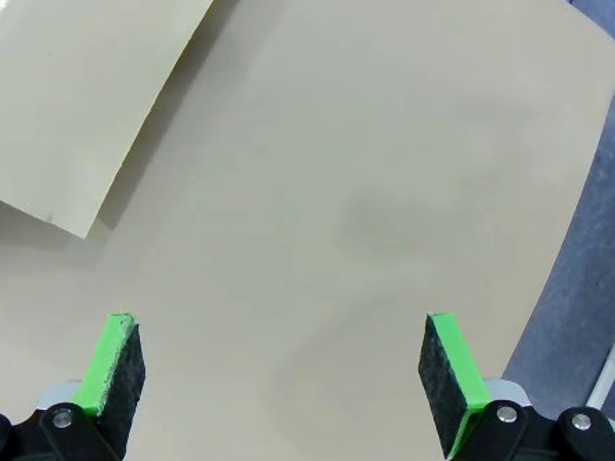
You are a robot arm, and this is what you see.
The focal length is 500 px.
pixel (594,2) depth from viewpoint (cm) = 136.4
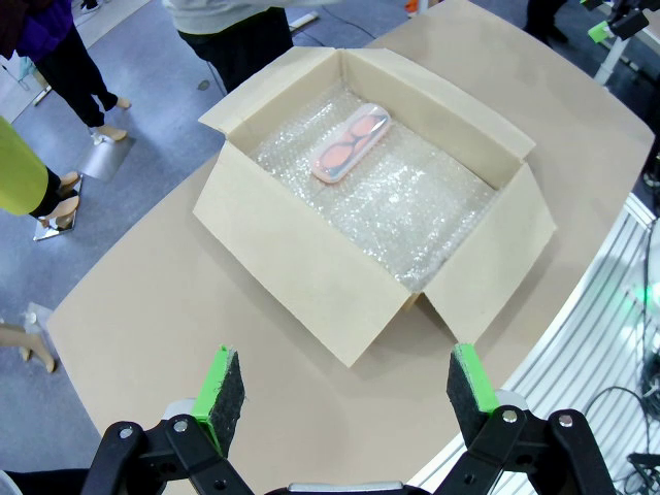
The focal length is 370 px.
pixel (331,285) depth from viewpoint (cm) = 46.0
